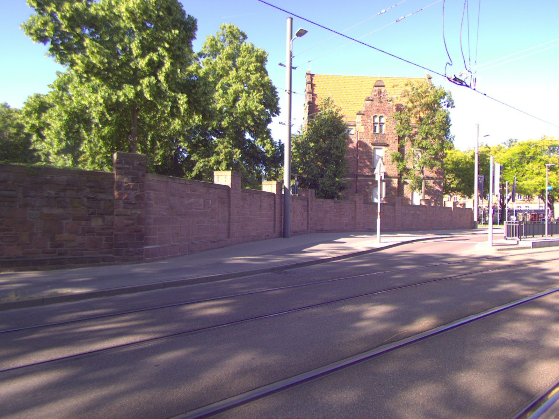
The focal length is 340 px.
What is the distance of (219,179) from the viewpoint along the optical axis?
13053 mm

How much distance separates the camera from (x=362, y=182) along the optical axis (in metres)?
43.1

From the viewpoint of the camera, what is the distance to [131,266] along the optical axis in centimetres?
834

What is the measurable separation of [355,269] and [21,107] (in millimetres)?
17260

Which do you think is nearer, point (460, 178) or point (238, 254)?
point (238, 254)

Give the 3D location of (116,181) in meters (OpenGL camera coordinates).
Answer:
(-4.14, 0.69, -8.88)

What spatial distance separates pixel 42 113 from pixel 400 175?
34.6 meters

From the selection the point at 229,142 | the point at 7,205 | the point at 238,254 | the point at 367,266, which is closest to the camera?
the point at 7,205

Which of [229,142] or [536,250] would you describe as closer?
[536,250]

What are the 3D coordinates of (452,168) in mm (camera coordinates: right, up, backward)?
(33468, 7538, -65293)

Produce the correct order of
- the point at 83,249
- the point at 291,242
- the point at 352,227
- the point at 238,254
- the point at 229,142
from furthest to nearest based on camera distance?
1. the point at 229,142
2. the point at 352,227
3. the point at 291,242
4. the point at 238,254
5. the point at 83,249

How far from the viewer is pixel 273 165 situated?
34.4 m

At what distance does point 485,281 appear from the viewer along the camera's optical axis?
7426 millimetres

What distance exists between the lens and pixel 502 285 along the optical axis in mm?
7174

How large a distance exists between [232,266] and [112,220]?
3.26 m

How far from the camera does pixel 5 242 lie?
25.6 ft

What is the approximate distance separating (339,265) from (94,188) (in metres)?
6.63

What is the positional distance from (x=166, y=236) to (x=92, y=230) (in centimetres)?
197

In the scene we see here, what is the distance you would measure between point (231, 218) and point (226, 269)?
488cm

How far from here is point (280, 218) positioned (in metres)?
17.5

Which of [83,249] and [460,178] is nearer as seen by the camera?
[83,249]

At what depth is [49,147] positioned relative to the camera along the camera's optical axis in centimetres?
1472

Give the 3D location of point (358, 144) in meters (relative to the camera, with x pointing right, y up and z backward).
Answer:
(10.05, 7.92, -43.11)
